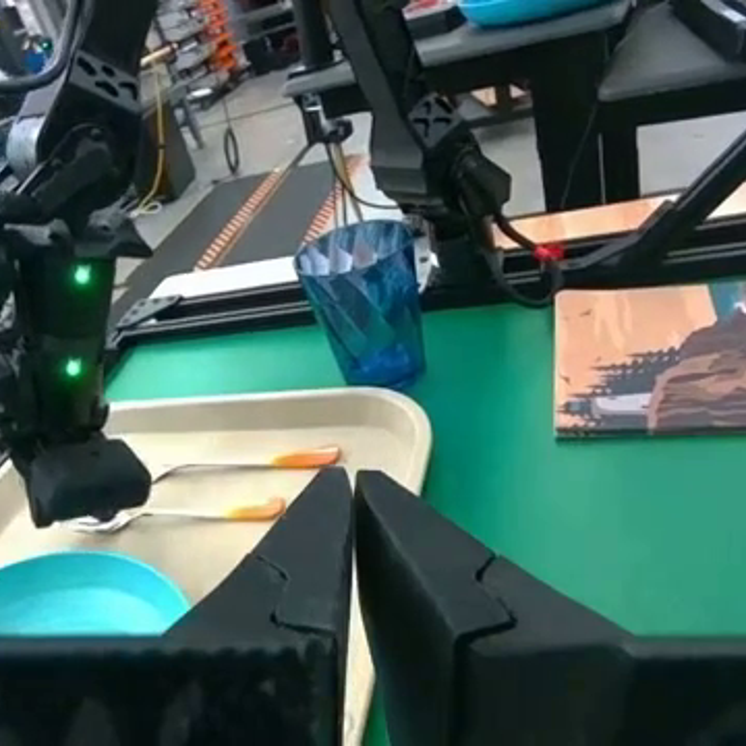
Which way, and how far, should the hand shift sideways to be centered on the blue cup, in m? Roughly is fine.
Right by 0.04 m
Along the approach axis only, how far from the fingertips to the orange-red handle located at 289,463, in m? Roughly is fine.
0.33 m
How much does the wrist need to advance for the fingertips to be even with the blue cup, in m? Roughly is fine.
0.42 m
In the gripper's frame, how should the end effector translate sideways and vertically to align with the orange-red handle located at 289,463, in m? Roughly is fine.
Left by 0.01 m and down by 0.16 m
